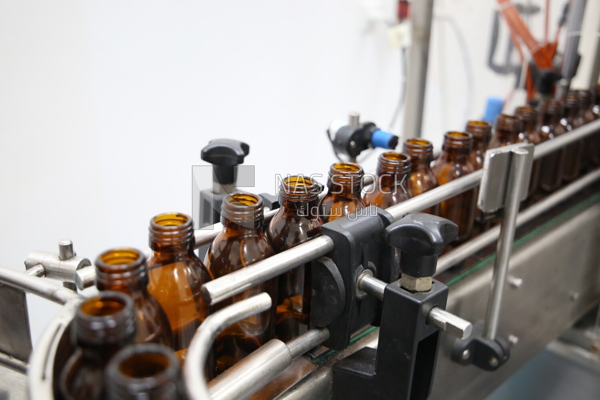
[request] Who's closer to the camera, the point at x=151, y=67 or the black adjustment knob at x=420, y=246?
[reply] black adjustment knob at x=420, y=246
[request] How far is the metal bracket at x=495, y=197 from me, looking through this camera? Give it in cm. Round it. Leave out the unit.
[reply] 52
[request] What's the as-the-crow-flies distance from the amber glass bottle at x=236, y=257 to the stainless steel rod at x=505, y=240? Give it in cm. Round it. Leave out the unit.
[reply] 22
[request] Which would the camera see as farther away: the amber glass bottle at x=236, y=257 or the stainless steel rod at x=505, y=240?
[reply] stainless steel rod
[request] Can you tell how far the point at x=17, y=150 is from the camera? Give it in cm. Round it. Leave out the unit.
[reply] 69
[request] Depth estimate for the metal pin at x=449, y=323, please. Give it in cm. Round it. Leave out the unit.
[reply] 40
